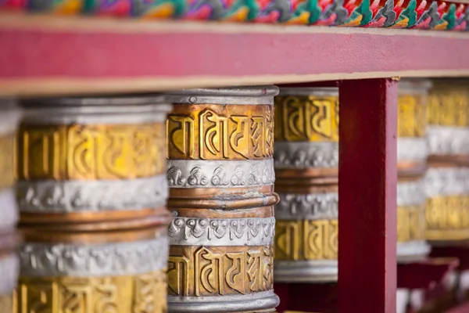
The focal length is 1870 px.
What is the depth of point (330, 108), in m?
3.859
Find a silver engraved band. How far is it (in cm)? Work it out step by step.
Location: (91, 195)
Edge pixels: (18, 198), (166, 192)
Size in pixels = √((166 − 18)² + (198 − 192)²) = 148 px
Real size ≈ 21.5 cm
Distance from the camera = focal length × real size / size in pixels = 1870 × 21.5 / 148 = 271.7 cm
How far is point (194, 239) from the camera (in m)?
3.166
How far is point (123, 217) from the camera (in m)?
2.747
